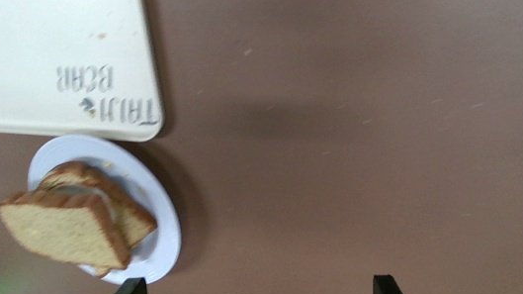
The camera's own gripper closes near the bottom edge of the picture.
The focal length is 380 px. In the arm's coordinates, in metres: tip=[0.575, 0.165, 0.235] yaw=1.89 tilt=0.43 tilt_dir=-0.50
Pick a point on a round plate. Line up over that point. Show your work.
Round plate: at (153, 257)
Going straight down, the gripper lands at: (350, 112)
Offset right in the picture: about -0.237 m
Offset up in the picture: about -0.211 m
Picture right, in the arm's axes = (cos(yaw), sin(yaw)) = (cos(1.89), sin(1.89)) = (-0.314, 0.949)
Picture up, in the arm's axes = (-sin(yaw), cos(yaw)) = (-0.949, -0.314)
Move = offset right * picture right + offset up * picture up = -0.237 * (-0.314, 0.949) + (-0.211) * (-0.949, -0.314) = (0.275, -0.159) m
Target = tip + move = (0.575, 0.165) + (0.275, -0.159) = (0.850, 0.006) m
Length of the move = sqrt(0.275^2 + (-0.159)^2) = 0.318 m
Lined up already (within 0.02 m)? 0.318 >= 0.02, so no
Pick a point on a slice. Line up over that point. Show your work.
Slice: at (63, 228)
Going straight down, the gripper lands at: (350, 112)
Offset right in the picture: about -0.310 m
Offset up in the picture: about -0.143 m
Picture right, in the arm's axes = (cos(yaw), sin(yaw)) = (cos(1.89), sin(1.89)) = (-0.314, 0.949)
Picture up, in the arm's axes = (-sin(yaw), cos(yaw)) = (-0.949, -0.314)
Move = offset right * picture right + offset up * picture up = -0.310 * (-0.314, 0.949) + (-0.143) * (-0.949, -0.314) = (0.233, -0.249) m
Target = tip + move = (0.575, 0.165) + (0.233, -0.249) = (0.808, -0.084) m
Length of the move = sqrt(0.233^2 + (-0.249)^2) = 0.341 m
Lined up already (within 0.02 m)? 0.341 >= 0.02, so no
